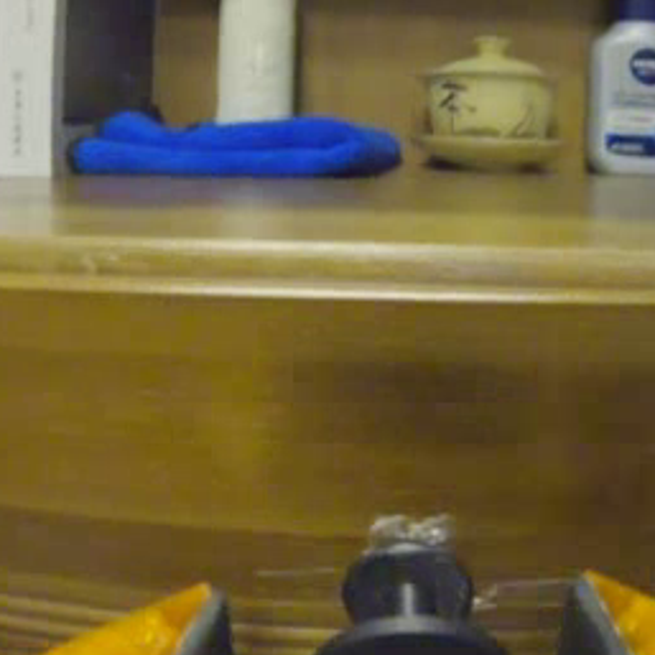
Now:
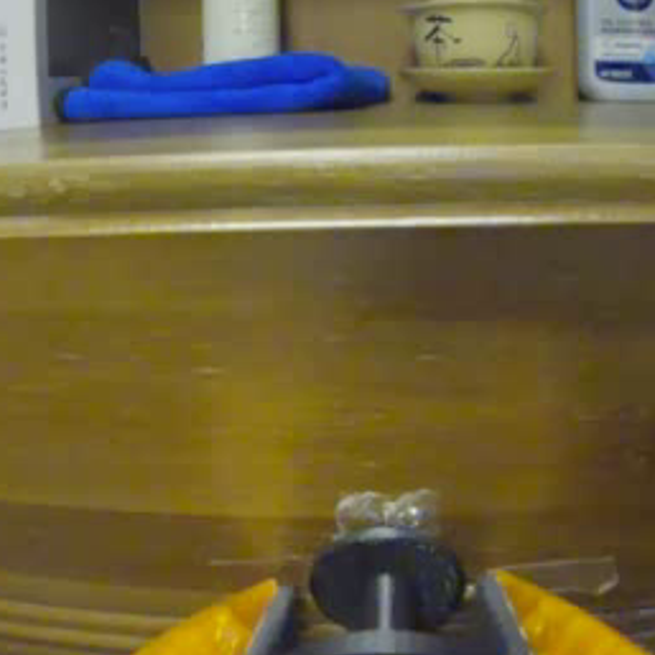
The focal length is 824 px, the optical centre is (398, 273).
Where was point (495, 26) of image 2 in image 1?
[510, 96]
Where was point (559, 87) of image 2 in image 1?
[569, 160]
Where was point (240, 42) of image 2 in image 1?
[254, 99]
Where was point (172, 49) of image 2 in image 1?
[184, 101]
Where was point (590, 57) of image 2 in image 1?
[601, 129]
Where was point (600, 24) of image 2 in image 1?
[613, 96]
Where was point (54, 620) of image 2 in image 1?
out of view
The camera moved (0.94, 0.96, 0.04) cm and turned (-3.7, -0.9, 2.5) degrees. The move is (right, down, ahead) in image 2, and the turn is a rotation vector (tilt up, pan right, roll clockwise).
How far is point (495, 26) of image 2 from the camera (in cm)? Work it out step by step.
In image 1: (510, 96)
Lens distortion: too large to triangulate
Estimated depth ≈ 41.5 cm
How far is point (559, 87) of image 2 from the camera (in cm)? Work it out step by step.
In image 1: (569, 160)
Lens distortion: too large to triangulate
Estimated depth ≈ 48.7 cm
